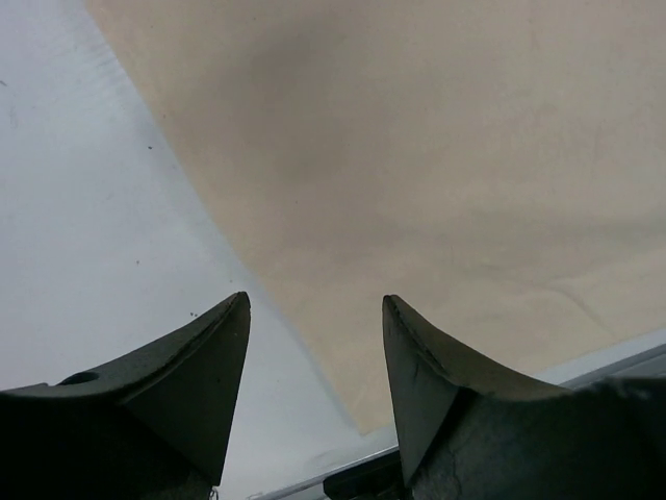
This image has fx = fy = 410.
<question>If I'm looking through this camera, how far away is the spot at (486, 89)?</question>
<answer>21 centimetres</answer>
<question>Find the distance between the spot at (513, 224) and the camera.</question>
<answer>25 centimetres</answer>
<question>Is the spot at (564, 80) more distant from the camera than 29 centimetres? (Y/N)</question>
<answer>N</answer>
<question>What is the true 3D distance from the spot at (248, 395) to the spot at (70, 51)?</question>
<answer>25 centimetres</answer>
